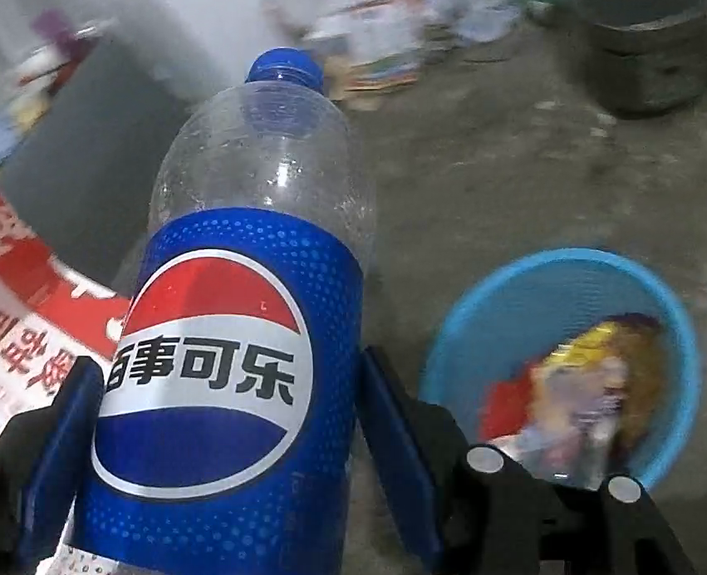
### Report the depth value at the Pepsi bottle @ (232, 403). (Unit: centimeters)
Approximately 8.7 centimeters

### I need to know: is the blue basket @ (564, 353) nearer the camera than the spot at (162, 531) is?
No

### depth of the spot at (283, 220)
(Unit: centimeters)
Approximately 11.1 centimeters

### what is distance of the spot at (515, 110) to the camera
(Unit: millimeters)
Approximately 856 millimeters

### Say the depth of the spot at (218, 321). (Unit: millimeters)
Approximately 95 millimeters

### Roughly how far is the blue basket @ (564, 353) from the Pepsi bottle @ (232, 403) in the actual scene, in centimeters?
Approximately 49.0 centimeters

